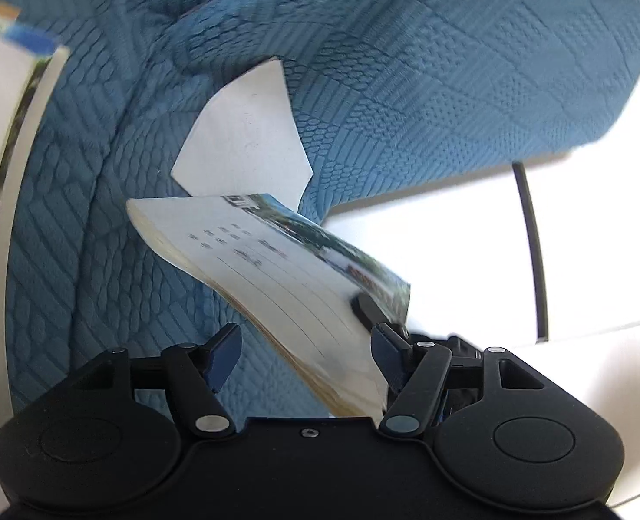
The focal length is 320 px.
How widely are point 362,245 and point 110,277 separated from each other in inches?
18.13

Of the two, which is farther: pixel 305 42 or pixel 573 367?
pixel 573 367

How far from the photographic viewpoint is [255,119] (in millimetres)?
298

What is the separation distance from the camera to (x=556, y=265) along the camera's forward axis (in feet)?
1.437

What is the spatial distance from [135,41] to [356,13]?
0.161 meters

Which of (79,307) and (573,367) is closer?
(79,307)

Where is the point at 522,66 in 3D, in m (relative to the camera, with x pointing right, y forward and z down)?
(0.208, 0.238, -0.194)

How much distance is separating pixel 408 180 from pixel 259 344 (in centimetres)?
30.3

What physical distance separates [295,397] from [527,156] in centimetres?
44.9

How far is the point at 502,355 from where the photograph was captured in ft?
0.292

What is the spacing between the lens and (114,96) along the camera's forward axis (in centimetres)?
14.7

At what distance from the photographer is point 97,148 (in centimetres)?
13.9

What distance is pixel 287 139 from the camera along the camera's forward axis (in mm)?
353

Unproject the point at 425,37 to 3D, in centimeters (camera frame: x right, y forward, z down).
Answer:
(8.9, 21.5, -18.5)

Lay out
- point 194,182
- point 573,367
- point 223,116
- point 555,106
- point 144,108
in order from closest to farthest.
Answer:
1. point 144,108
2. point 194,182
3. point 223,116
4. point 555,106
5. point 573,367

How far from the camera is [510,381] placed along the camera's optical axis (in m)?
0.082

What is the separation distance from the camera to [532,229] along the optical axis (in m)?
0.464

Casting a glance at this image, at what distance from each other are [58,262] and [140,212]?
0.171 ft

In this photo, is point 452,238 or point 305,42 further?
point 452,238

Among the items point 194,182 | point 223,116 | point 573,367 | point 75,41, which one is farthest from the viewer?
point 573,367

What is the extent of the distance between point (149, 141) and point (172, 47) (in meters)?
0.082

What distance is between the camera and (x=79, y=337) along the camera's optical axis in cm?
12.2

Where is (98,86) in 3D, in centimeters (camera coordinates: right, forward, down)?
(-12.5, 13.4, -9.9)
